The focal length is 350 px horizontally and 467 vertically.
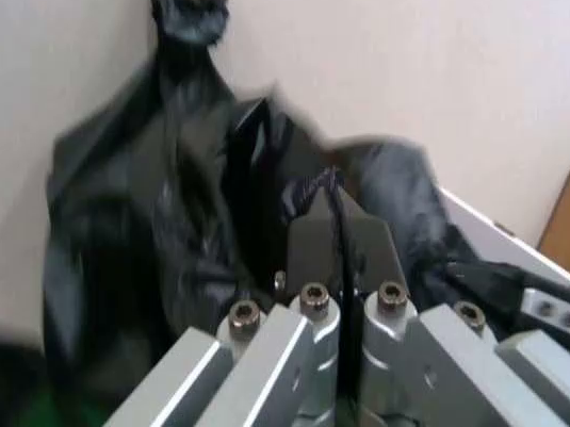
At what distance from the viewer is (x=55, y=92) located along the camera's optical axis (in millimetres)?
368

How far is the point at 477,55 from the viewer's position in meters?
0.766

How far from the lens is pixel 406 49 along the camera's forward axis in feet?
2.085

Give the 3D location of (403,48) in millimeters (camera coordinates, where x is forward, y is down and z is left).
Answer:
(631, -232, -224)

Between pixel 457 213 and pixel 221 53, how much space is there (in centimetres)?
57.5

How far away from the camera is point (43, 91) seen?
1.188ft

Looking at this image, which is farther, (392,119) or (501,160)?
(501,160)

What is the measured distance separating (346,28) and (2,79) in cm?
44.5

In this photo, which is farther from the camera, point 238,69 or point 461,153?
point 461,153

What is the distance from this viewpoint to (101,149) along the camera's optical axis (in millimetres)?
363

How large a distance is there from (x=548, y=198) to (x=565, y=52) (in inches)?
22.24

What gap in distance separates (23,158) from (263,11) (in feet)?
1.015

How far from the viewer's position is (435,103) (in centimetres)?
74.1

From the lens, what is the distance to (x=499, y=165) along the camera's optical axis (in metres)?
1.016

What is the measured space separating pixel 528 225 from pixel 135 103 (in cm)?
154.0

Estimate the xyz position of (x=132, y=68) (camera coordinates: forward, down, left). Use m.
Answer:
(0.400, -0.125, 0.174)

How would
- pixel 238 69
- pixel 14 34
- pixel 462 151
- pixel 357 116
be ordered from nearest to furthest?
1. pixel 14 34
2. pixel 238 69
3. pixel 357 116
4. pixel 462 151

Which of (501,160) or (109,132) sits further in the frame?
(501,160)

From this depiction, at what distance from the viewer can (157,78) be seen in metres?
0.384

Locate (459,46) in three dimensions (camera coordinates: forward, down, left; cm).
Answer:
(72.0, -27.2, -38.0)

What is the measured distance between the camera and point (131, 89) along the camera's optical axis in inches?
14.70

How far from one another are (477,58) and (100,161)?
793mm

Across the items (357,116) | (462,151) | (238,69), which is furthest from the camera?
(462,151)
